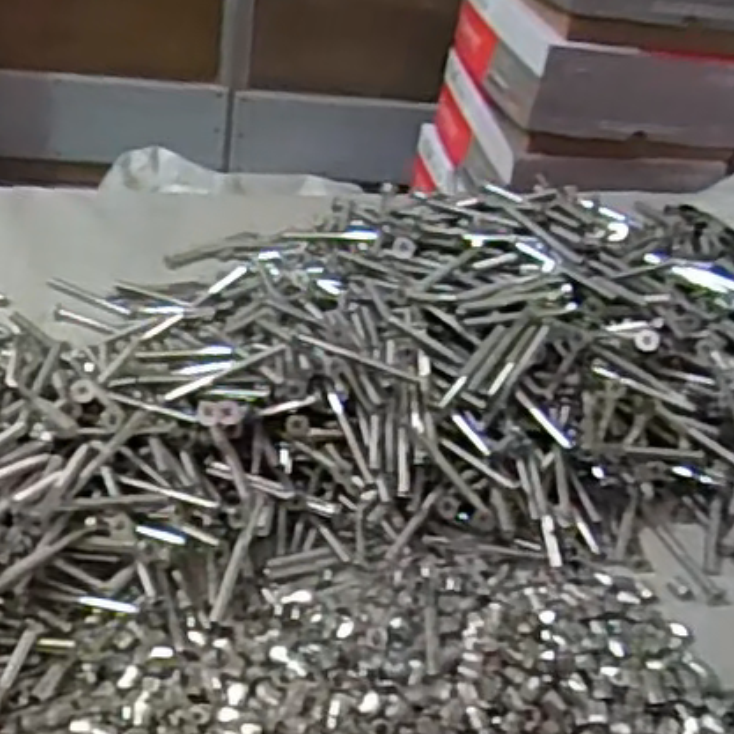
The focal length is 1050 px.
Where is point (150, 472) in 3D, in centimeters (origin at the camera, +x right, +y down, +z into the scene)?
(-12.1, 5.9, 57.7)

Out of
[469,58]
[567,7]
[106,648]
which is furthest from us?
[469,58]

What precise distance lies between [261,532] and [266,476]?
0.153 feet

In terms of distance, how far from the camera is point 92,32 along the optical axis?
1.62 metres

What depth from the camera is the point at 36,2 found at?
5.163 feet

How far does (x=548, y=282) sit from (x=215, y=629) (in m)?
0.31

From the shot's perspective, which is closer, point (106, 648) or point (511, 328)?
point (106, 648)

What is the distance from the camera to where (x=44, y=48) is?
5.275 ft

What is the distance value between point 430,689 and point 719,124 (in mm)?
1009

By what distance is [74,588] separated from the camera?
20.65 inches

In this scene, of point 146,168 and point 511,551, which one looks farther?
point 146,168

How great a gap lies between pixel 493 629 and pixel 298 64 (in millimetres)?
1326

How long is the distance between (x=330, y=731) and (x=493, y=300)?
0.29 metres

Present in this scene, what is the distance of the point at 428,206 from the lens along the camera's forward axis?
30.38 inches

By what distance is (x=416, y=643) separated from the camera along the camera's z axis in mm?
524

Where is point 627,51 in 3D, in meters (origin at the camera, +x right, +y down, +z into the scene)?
(0.305, -0.370, 1.249)

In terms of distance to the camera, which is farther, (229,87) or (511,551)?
(229,87)

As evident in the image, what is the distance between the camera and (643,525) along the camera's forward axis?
63.6 centimetres

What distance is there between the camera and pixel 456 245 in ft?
2.29

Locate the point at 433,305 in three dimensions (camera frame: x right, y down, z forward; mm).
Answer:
(41, -39, 657)

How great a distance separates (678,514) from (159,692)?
333 millimetres

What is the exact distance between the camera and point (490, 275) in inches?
26.82

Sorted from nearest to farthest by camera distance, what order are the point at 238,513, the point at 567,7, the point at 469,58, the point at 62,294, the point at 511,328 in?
the point at 238,513 → the point at 511,328 → the point at 62,294 → the point at 567,7 → the point at 469,58
